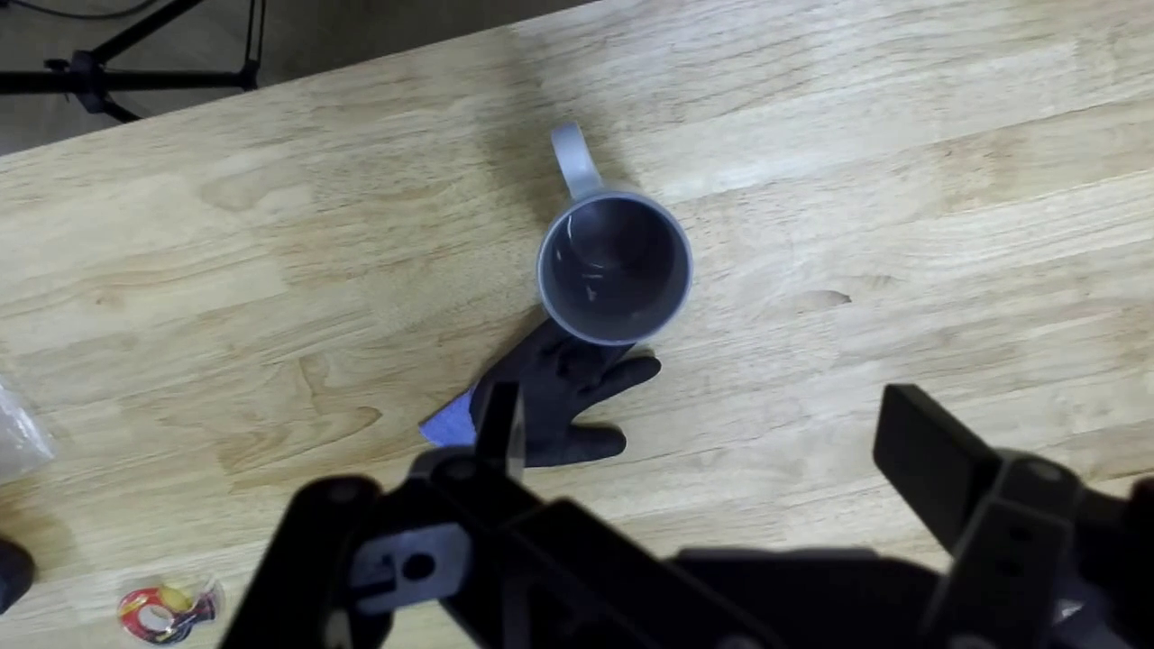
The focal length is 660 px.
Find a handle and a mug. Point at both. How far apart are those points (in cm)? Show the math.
Handle: pixel (574, 160), depth ≈ 35.6 cm
Mug: pixel (615, 258), depth ≈ 47.6 cm
Offset across the image ≈ 4.9 cm
Depth offset = 47.6 - 35.6 = 12.0 cm
Total distance = √(offset across the image² + depth offset²) = √(4.9² + 12.0²) = 13.0 cm
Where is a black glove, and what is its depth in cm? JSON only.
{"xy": [571, 372], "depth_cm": 49.4}
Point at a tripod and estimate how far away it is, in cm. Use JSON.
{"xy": [77, 77], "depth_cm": 69.3}
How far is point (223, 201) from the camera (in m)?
0.471
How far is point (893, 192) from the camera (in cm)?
46.4
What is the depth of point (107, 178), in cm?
46.6
